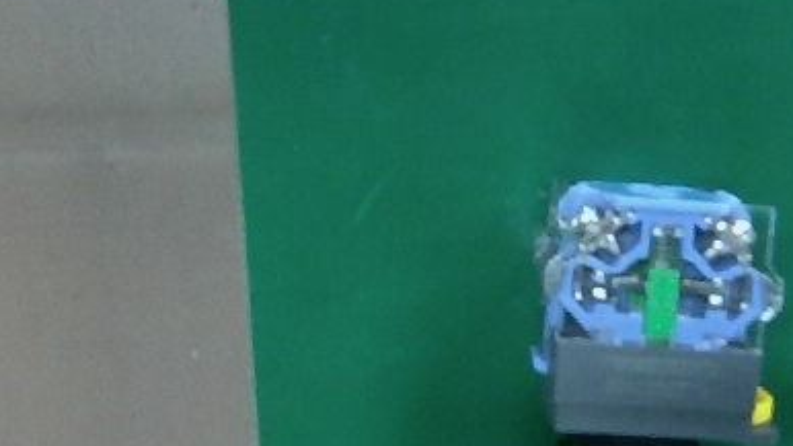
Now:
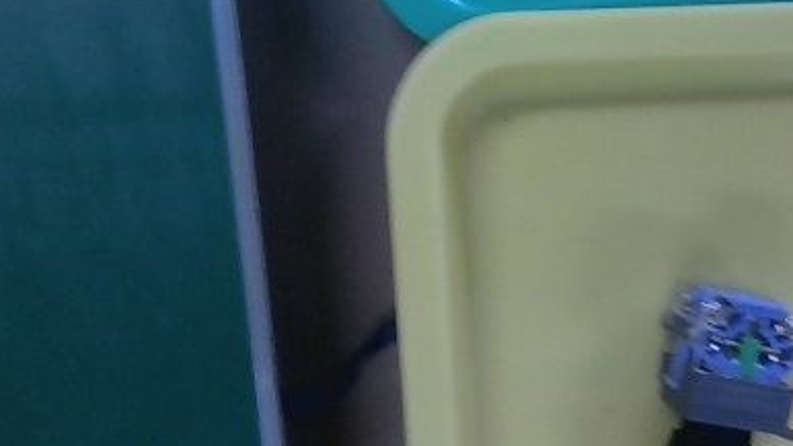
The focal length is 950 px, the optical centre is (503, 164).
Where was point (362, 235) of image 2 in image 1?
out of view
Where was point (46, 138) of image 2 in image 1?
out of view
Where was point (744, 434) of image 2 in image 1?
moved
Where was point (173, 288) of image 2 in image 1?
out of view
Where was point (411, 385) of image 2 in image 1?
out of view
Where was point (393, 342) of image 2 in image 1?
out of view
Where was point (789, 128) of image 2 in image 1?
out of view
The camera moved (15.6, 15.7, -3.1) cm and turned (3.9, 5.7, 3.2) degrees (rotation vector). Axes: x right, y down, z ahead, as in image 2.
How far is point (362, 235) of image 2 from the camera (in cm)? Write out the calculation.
Same point in image 1: out of view, so can't triangulate
Estimated depth ≈ 29.3 cm
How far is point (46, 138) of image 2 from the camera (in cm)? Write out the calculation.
Same point in image 1: out of view, so can't triangulate
Estimated depth ≈ 21.1 cm
